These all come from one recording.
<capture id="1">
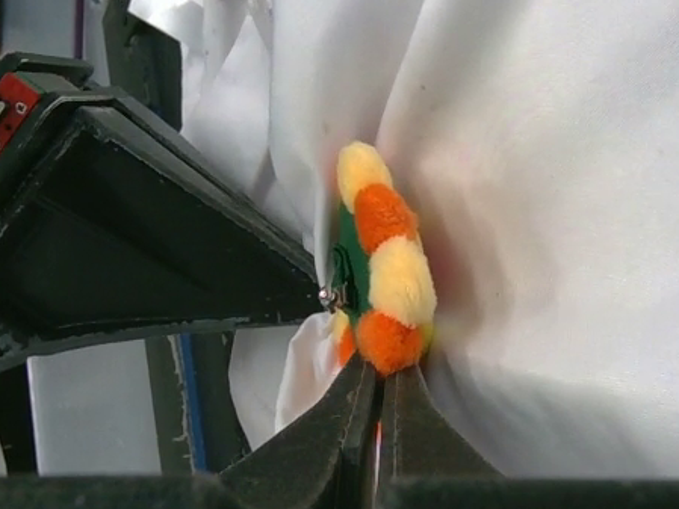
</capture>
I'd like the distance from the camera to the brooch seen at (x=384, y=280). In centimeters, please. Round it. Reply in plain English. Depth: 13 centimeters.
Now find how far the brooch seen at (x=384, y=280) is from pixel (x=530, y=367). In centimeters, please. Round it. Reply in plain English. I get 4 centimeters.
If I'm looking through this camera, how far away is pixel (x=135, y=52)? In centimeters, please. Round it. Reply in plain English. I'd estimate 36 centimeters.
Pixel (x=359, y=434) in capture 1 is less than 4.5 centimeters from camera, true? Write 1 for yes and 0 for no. 0
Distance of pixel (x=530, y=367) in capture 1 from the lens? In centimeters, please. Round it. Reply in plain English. Depth: 13 centimeters.
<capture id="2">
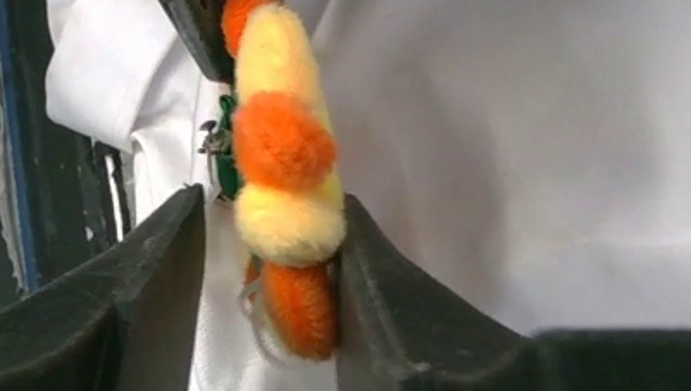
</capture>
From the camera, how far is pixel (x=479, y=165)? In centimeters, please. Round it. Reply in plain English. Close to 17 centimeters.
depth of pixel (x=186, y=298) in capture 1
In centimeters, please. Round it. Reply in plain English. 18 centimeters from the camera.
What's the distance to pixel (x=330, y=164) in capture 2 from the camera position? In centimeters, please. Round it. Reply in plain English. The depth is 11 centimeters.
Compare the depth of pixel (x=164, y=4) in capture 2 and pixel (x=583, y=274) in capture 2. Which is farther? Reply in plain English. My answer is pixel (x=583, y=274) in capture 2.
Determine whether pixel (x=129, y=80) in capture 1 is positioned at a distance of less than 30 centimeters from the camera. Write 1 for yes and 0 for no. 0
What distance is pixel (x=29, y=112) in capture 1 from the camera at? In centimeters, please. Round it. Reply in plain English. The camera is 15 centimeters from pixel (x=29, y=112) in capture 1.
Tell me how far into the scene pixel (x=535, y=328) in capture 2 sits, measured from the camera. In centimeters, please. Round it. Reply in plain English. Approximately 16 centimeters.
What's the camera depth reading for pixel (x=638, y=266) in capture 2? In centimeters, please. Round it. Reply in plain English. About 15 centimeters from the camera.
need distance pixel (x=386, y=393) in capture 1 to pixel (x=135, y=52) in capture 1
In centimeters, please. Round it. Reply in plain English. Approximately 30 centimeters.
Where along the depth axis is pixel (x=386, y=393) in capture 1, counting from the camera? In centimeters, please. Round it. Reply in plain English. That's 11 centimeters.
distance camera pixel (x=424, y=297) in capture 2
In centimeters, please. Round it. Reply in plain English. Maybe 9 centimeters.
